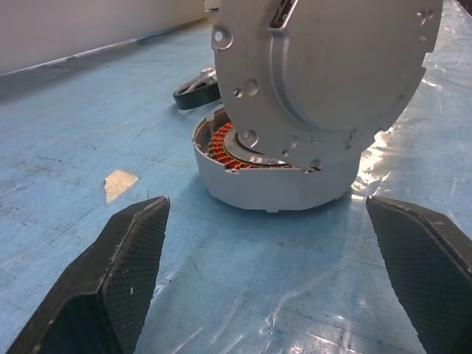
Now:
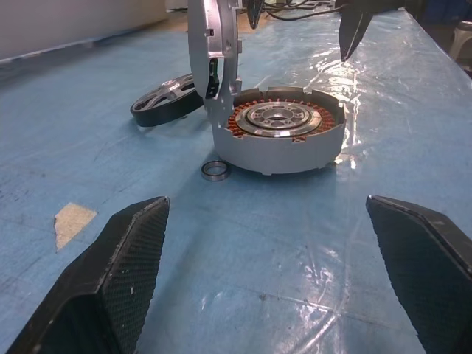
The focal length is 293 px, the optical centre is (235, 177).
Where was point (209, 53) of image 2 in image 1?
moved
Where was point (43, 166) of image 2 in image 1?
[95, 141]
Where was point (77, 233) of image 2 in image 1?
[123, 192]
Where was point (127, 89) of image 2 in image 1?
[166, 79]
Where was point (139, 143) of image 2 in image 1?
[177, 123]
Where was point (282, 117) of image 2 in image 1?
moved
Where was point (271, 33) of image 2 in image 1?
hidden
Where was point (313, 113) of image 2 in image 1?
moved
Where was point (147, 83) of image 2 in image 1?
[185, 74]
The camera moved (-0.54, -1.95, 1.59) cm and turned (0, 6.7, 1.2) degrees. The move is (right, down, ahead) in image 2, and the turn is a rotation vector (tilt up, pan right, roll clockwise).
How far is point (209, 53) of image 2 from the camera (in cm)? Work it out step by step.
Same point in image 1: it moved, so can't triangulate
Estimated depth ≈ 14.4 cm
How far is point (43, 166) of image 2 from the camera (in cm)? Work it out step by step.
Same point in image 1: (95, 141)
Lens distortion: small
Corrected for the turn = (95, 141) rotated by (0, -6.7, -1.2) degrees = (49, 142)
Disparity in y = 142 - 166 = -24 px
Pixels from centre = 142 - 177 = -35 px
Depth = (focal length * move down - pixels from centre * move ahead) / disparity = (293 * (-1.95) - (-35) * 1.59) / (-24) = (-571.35 - (-55.65)) / (-24) = -515.7 / (-24) = 21.5 cm
